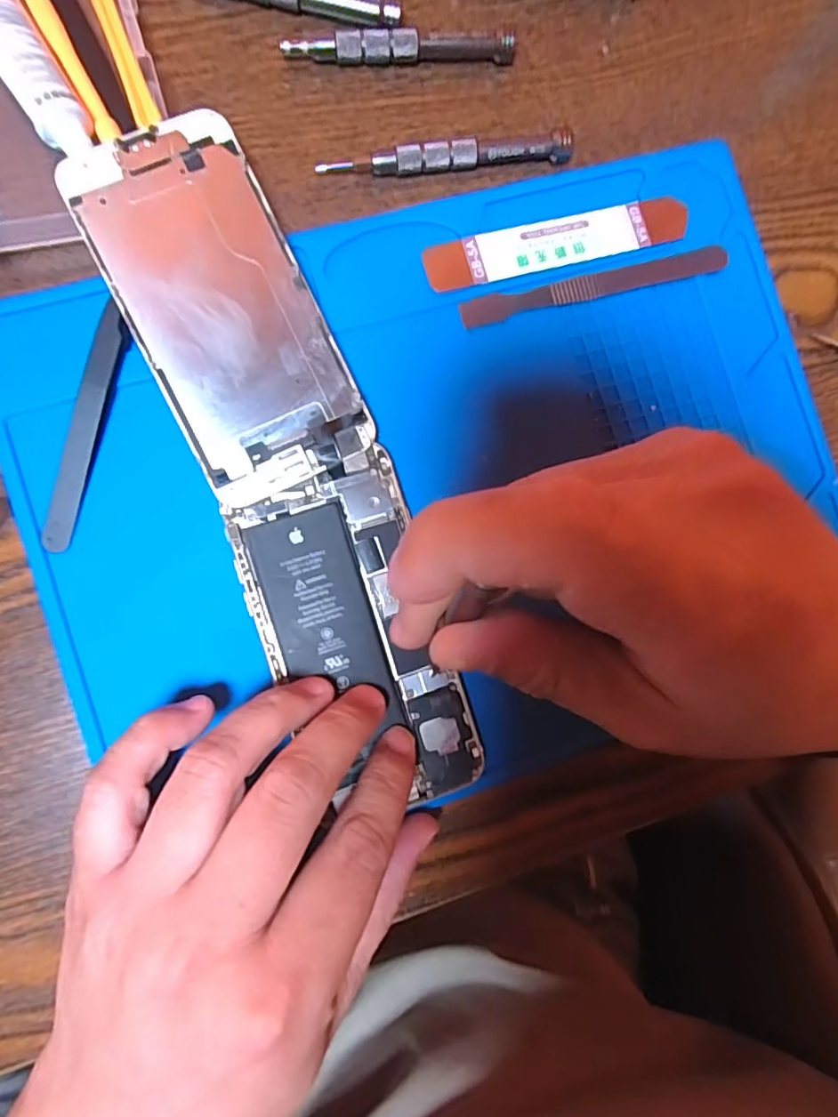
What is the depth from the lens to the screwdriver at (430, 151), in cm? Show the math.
Edge pixels: (315, 167), (573, 146)
Physical size across the line of sight ≈ 10.6 cm
Size in the image = sqrt((573 - 315)^2 + (167 - 146)^2) = 259 px
Focal length ≈ 560 px
Distance = focal length * physical size / size in the image = 560 * 10.6 / 259 = 22.9 cm
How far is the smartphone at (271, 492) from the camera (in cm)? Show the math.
Edge pixels: (142, 132), (432, 799)
Physical size across the line of sight ≈ 27.0 cm
Size in the image = sqrt((432 - 142)^2 + (799 - 132)^2) = 727 px
Distance = focal length * physical size / size in the image = 560 * 27.0 / 727 = 20.8 cm
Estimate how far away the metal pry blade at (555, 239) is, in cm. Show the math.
Edge pixels: (424, 271), (688, 214)
Physical size across the line of sight ≈ 11.3 cm
Size in the image = sqrt((688 - 424)^2 + (271 - 214)^2) = 270 px
Distance = focal length * physical size / size in the image = 560 * 11.3 / 270 = 23.4 cm
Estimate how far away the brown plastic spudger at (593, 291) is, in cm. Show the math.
Edge pixels: (460, 316), (726, 253)
Physical size across the line of sight ≈ 11.5 cm
Size in the image = sqrt((726 - 460)^2 + (316 - 253)^2) = 273 px
Distance = focal length * physical size / size in the image = 560 * 11.5 / 273 = 23.6 cm
